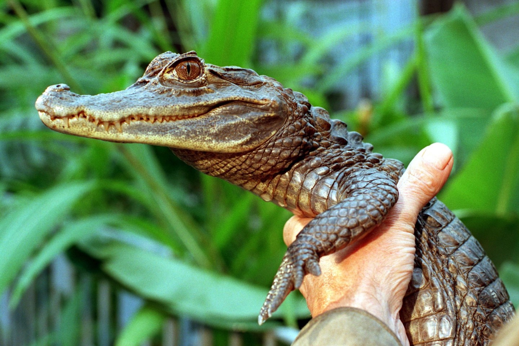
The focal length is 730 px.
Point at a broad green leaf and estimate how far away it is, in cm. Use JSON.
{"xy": [182, 284], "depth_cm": 89.0}
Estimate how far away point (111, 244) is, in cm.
100.0
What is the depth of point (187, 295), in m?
0.878
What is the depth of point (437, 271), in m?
0.534
